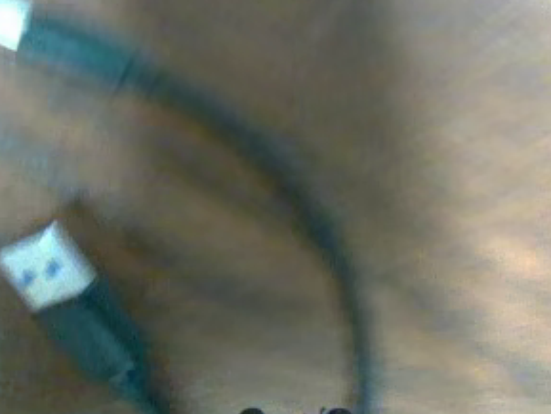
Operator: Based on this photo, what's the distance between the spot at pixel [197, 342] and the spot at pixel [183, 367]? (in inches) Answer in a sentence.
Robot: I'd say 0.2 in.
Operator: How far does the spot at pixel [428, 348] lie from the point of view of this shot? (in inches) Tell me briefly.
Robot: 5.8 in.
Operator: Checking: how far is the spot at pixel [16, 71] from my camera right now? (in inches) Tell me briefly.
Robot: 4.9 in, roughly.
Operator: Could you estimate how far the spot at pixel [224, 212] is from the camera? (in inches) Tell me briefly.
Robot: Somewhere near 5.3 in.
